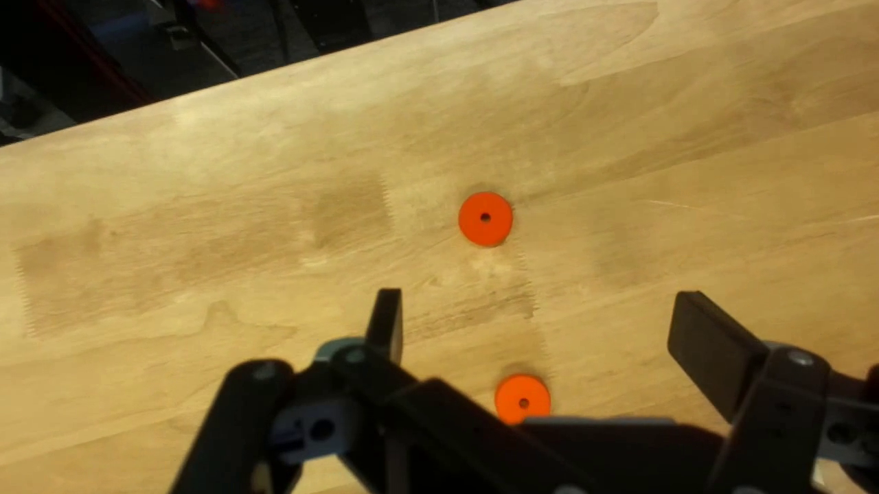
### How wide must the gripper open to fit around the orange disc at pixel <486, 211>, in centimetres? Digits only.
3.7

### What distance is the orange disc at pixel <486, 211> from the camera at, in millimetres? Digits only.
348

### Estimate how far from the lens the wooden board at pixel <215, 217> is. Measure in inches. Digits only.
14.3

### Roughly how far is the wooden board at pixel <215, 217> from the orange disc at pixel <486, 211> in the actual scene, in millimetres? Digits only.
195

